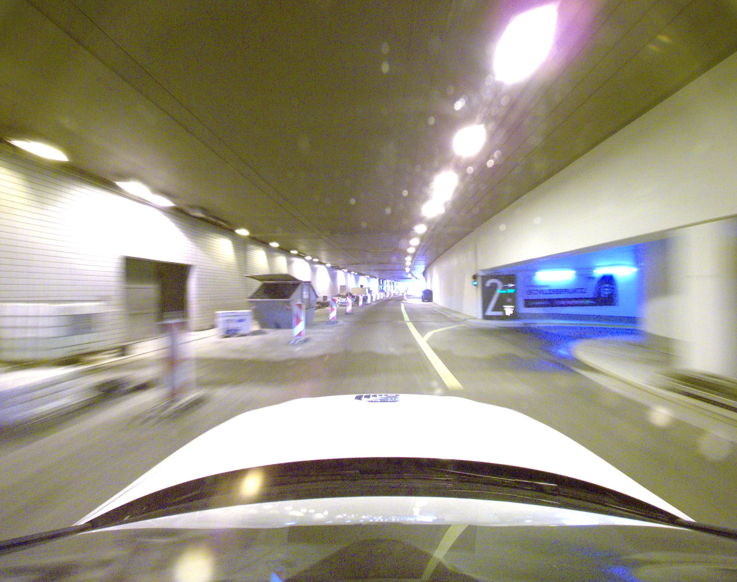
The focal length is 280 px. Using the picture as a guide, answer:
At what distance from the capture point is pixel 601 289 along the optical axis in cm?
1256

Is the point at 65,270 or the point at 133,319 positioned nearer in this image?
the point at 65,270

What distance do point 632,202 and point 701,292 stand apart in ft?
6.19

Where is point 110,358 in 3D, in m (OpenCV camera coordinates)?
(-6.14, 1.58, 6.43)

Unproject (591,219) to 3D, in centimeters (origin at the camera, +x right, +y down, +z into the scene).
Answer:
(466, -147, 589)

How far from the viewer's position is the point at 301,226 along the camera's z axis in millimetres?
12469

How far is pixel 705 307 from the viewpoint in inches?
152

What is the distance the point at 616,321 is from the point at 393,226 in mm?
10957

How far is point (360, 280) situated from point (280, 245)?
3324 centimetres

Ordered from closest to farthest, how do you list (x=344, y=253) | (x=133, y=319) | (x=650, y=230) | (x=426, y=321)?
(x=650, y=230)
(x=133, y=319)
(x=426, y=321)
(x=344, y=253)

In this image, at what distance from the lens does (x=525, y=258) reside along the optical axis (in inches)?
343

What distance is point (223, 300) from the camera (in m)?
12.3

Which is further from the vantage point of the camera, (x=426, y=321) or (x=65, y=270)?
(x=426, y=321)

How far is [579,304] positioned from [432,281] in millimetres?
19277

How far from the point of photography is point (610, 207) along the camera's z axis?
5.41 m

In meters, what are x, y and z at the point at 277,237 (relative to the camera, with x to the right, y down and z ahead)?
(-5.19, -2.80, 14.96)

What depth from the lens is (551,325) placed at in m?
11.8

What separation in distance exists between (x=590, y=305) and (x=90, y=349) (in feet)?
56.3

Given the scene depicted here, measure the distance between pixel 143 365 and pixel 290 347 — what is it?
3126 mm

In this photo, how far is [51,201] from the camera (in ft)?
19.8

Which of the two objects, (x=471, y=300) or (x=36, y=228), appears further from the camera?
(x=471, y=300)

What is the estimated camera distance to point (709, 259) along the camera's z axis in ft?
12.6

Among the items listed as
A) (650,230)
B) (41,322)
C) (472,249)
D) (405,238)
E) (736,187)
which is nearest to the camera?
(736,187)
